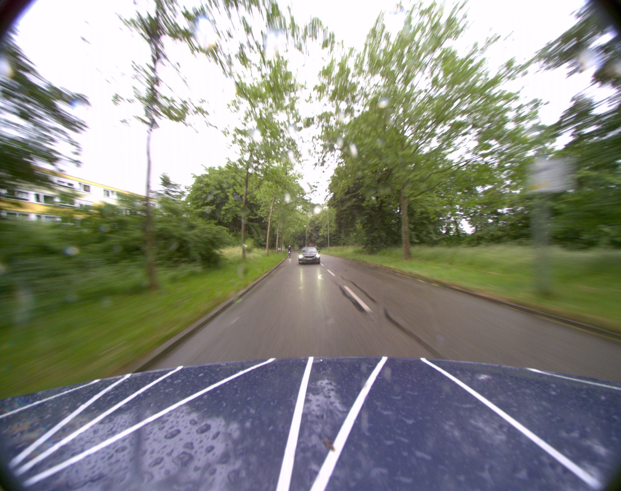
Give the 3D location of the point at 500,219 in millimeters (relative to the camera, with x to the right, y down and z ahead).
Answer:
(24006, -3582, 27750)

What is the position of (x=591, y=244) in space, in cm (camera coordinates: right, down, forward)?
(2572, -33, 2005)

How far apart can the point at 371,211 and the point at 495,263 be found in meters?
14.9

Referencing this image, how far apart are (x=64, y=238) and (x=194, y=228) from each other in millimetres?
6439

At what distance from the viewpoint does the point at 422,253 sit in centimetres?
1848

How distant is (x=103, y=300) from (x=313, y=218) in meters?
59.8

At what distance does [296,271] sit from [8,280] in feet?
36.7

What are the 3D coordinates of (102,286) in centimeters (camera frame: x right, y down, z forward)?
(-539, 100, 563)

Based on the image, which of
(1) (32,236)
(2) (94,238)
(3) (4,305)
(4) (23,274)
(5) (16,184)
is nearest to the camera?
(3) (4,305)

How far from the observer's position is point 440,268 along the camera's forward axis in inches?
464

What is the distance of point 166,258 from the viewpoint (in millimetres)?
10542

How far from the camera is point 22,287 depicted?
16.5ft

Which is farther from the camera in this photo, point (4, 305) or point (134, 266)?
point (134, 266)

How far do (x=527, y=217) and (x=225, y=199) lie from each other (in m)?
44.4

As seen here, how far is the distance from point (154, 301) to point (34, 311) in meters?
2.11

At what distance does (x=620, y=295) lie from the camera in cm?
556

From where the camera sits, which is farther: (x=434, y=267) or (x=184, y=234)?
(x=434, y=267)

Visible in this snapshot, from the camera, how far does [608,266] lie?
7625 millimetres

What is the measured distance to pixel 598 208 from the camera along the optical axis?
633 centimetres

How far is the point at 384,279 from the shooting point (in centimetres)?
1053

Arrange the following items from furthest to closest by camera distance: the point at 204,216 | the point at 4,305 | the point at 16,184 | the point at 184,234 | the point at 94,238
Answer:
1. the point at 204,216
2. the point at 94,238
3. the point at 184,234
4. the point at 16,184
5. the point at 4,305

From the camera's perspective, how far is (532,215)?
72.2 ft

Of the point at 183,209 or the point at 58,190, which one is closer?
the point at 58,190
